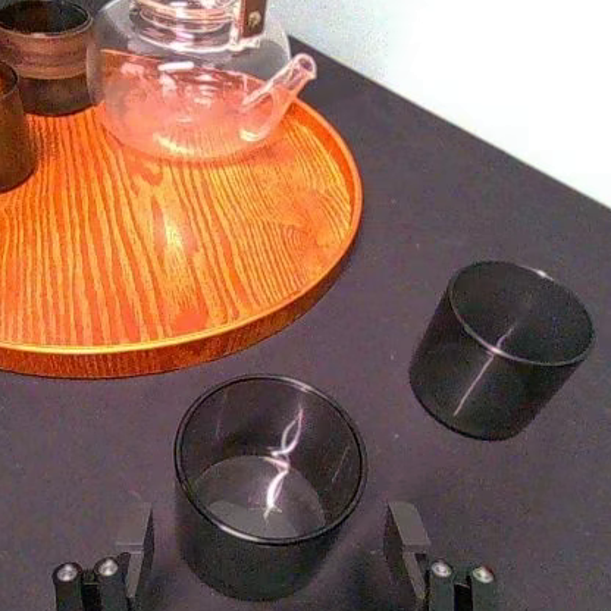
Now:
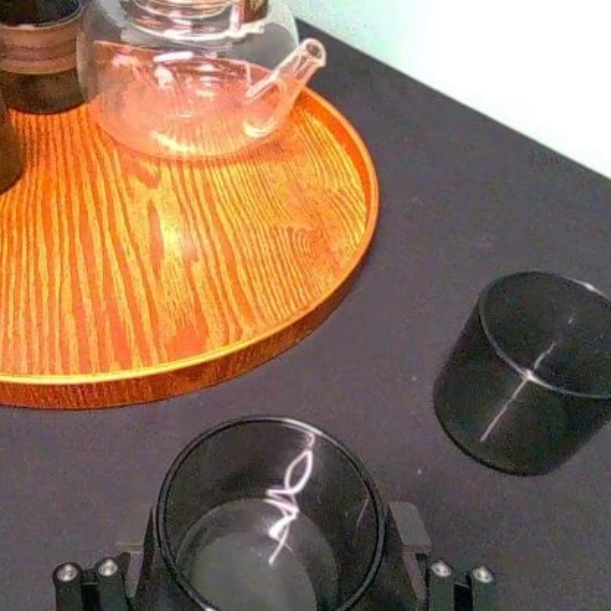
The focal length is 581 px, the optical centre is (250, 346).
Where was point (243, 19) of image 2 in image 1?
[241, 35]
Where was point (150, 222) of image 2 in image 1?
[154, 216]
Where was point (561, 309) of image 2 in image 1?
[520, 293]
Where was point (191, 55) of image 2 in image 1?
[192, 65]
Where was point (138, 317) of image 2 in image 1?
[145, 300]
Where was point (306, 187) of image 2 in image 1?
[296, 188]
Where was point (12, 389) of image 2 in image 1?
[34, 359]
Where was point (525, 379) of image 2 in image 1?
[487, 350]
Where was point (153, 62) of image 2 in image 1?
[157, 70]
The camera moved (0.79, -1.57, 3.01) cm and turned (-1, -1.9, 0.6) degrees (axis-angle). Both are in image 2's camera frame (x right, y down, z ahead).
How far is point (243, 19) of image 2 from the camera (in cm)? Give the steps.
Match in image 1: (241, 35)
Lens distortion: small
Corrected for the turn = (241, 35) rotated by (1, 1.9, -0.6) degrees = (257, 22)
Disparity in x = 257 - 243 = 14 px
Pixels from centre = 257 - 250 = 7 px
Depth = (focal length * move right - pixels from centre * move ahead) / disparity = (581 * 0.79 - 7 * 3.01) / 14 = (458.99 - 21.07) / 14 = 437.92 / 14 = 31.3 cm
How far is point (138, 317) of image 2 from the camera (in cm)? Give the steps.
Match in image 1: (145, 300)
Lens distortion: small
Corrected for the turn = (145, 300) rotated by (1, 1.9, -0.6) degrees = (164, 291)
Disparity in x = 164 - 138 = 26 px
Pixels from centre = 164 - 250 = -86 px
Depth = (focal length * move right - pixels from centre * move ahead) / disparity = (581 * 0.79 - (-86) * 3.01) / 26 = (458.99 - (-258.86)) / 26 = 717.85 / 26 = 27.6 cm
